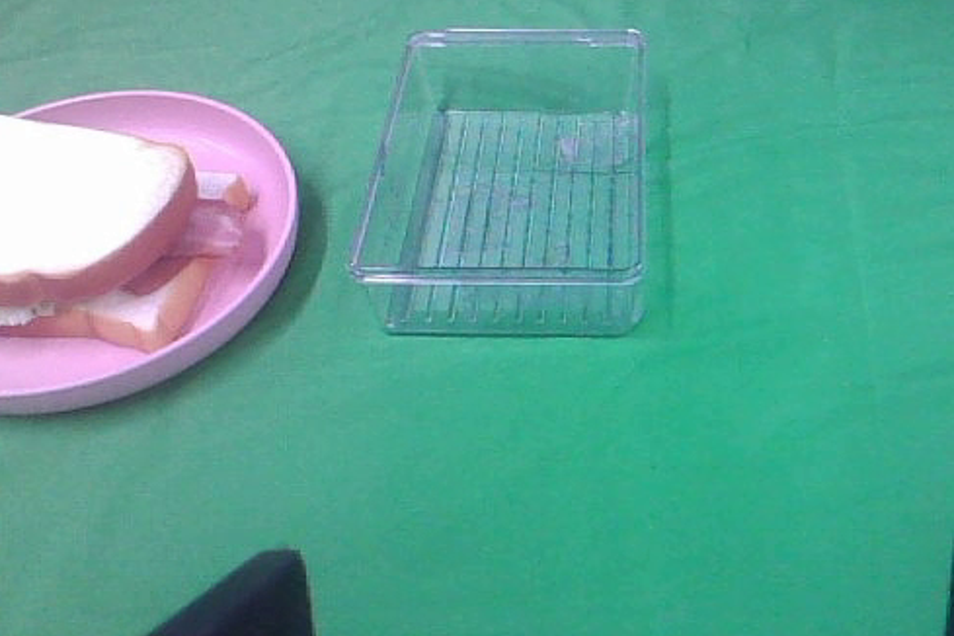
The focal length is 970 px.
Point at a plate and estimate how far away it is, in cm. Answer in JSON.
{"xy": [57, 373], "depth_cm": 44.3}
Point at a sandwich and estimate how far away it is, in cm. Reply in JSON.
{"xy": [114, 233], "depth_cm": 43.3}
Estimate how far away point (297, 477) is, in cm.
41.3
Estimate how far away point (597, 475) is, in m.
0.413
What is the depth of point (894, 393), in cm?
44.0
